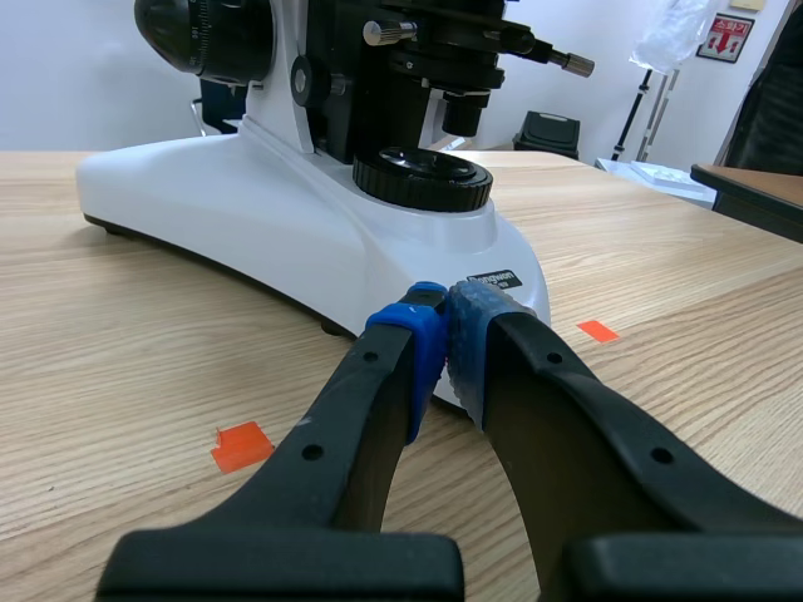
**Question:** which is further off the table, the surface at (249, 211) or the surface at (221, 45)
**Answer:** The surface at (221, 45) is higher.

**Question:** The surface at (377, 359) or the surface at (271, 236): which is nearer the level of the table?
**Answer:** The surface at (271, 236) is lower.

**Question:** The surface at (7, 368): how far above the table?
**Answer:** Its height is 0.0 cm.

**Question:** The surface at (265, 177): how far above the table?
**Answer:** Its height is 6.2 cm.

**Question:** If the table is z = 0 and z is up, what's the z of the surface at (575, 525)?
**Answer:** Its height is 7.4 cm.

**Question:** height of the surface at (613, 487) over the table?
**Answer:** It's 8.8 cm up.

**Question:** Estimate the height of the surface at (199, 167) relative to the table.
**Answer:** It's 5.6 cm up.

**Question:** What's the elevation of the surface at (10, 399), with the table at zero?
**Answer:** Its height is 0.0 cm.

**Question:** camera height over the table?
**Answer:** The camera is at 13.9 cm.

